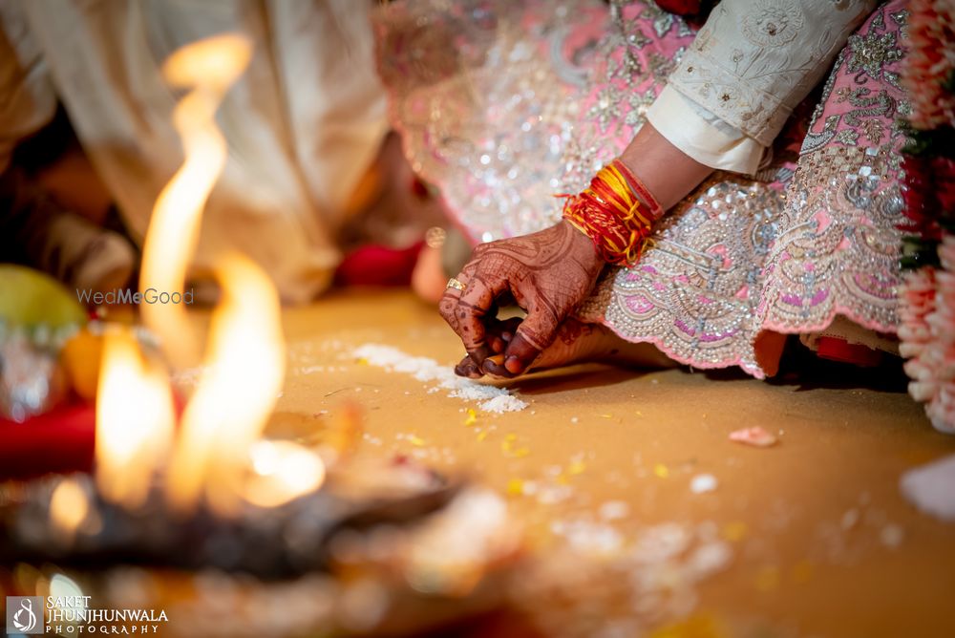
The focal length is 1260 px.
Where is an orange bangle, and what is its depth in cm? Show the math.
Pixel: (614, 213)
Edges: (600, 170), (631, 265)
Size in pixels = √((631 - 600)² + (265 - 170)²) = 100 px
Real size ≈ 7.0 cm
Depth = focal length × real size / size in pixels = 1260 × 7.0 / 100 = 88.2 cm
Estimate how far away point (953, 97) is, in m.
0.738
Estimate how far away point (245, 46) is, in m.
1.291
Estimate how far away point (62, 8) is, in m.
1.189
